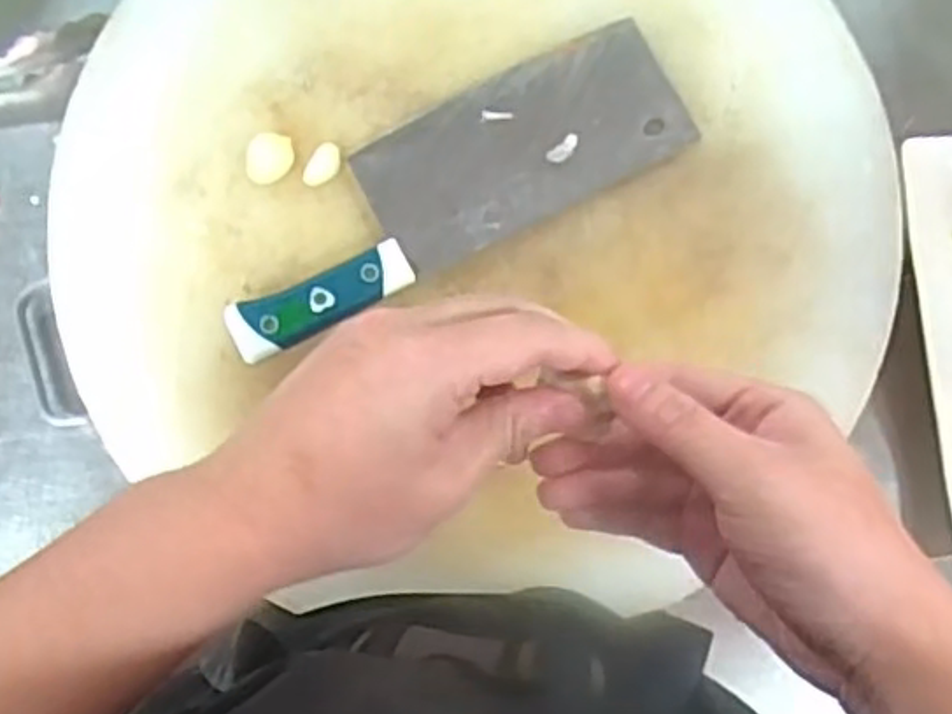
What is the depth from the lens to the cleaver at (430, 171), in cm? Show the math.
Edge pixels: (223, 309), (673, 87)
Physical size across the view ≈ 27.0 cm
Apparent size = √((673 - 223)² + (309 - 87)²) = 502 px
Focal length ≈ 1030 px
Distance from the camera = focal length × physical size / apparent size = 1030 × 27.0 / 502 = 55.4 cm
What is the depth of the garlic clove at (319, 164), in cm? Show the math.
Edge pixels: (334, 143), (309, 187)
Physical size across the view ≈ 2.8 cm
Apparent size = √((334 - 309)² + (187 - 143)²) = 51 px
Distance from the camera = focal length × physical size / apparent size = 1030 × 2.8 / 51 = 56.5 cm
